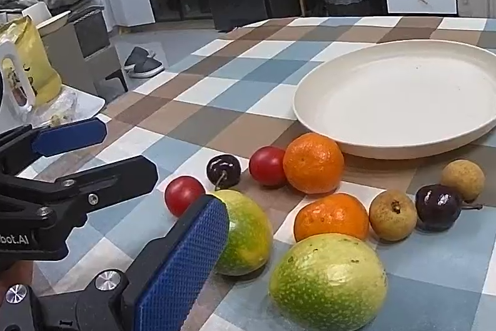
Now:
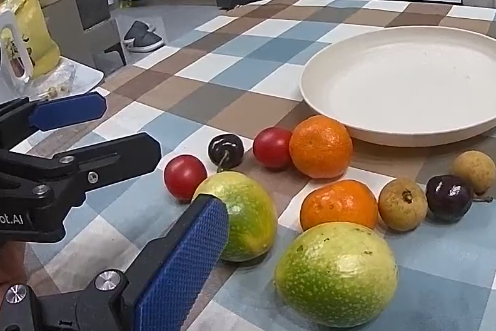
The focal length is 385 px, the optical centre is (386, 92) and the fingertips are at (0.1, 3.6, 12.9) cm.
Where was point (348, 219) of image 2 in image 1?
[338, 230]
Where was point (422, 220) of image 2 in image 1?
[412, 229]
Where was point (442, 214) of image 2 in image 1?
[432, 222]
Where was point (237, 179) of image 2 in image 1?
[233, 197]
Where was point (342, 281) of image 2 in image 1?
[331, 288]
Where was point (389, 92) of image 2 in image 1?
[381, 106]
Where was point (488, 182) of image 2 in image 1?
[477, 189]
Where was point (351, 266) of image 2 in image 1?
[339, 275]
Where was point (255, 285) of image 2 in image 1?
[253, 297]
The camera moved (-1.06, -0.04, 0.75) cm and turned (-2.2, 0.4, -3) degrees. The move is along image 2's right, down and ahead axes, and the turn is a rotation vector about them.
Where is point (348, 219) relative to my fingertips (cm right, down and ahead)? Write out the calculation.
Match in image 1: (338, 230)
Lens distortion: small
Corrected for the turn = (338, 230) rotated by (2.2, -0.4, 3) degrees = (329, 211)
Parallax in x = 329 - 348 = -19 px
Pixels from centre = 329 - 386 = -57 px
Depth = (focal length · move right - pixels from centre · move ahead) / parallax = (385 · (-1.06) - (-57) · 0.75) / (-19) = (-408.1 - (-42.75)) / (-19) = -365.35 / (-19) = 19.2 cm
Right of the camera ≈ -2.0 cm
Down from the camera ≈ 6.6 cm
From the fingertips = (right, down, depth) - fingertips = (-2.0, 6.6, 19.2) - (0.1, 3.6, 12.9) = (-2.1, 3.0, 6.3) cm
Between the fingers? no
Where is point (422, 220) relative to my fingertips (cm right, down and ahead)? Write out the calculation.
Match in image 1: (412, 229)
Lens distortion: small
Corrected for the turn = (412, 229) rotated by (2.2, -0.4, 3) degrees = (402, 214)
Parallax in x = 402 - 422 = -20 px
Pixels from centre = 402 - 386 = 16 px
Depth = (focal length · move right - pixels from centre · move ahead) / parallax = (385 · (-1.06) - 16 · 0.75) / (-20) = (-408.1 - 12) / (-20) = -420.1 / (-20) = 21.0 cm
Right of the camera ≈ 2.0 cm
Down from the camera ≈ 7.3 cm
From the fingertips = (right, down, depth) - fingertips = (2.0, 7.3, 21.0) - (0.1, 3.6, 12.9) = (1.9, 3.7, 8.1) cm
Between the fingers? no
